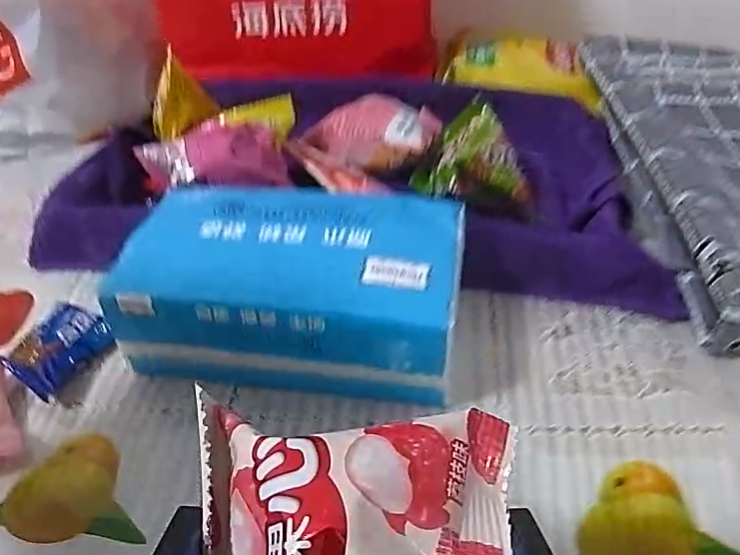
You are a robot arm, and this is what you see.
<question>For someone looking through this camera's viewfinder, is the small blue packet seen at (71, 336) on their right or left?</question>
<answer>left</answer>
<question>If a crop box centered on the blue tissue pack seen at (316, 291) were slid until it was centered on the small blue packet seen at (71, 336), would it slide right or left?</question>
<answer>left</answer>
<question>With only the camera's flash as light, would the blue tissue pack seen at (316, 291) receive less flash light than the red-and-white lychee snack packet seen at (360, 552)?</question>
<answer>yes</answer>
<question>Reading the picture as a north-up map, is the blue tissue pack seen at (316, 291) further north than the pink packet seen at (376, 134)?</question>
<answer>no</answer>
<question>For which would a laser rangefinder at the camera measure a longer light flight time: the blue tissue pack seen at (316, 291) or the red-and-white lychee snack packet seen at (360, 552)?</question>
<answer>the blue tissue pack</answer>
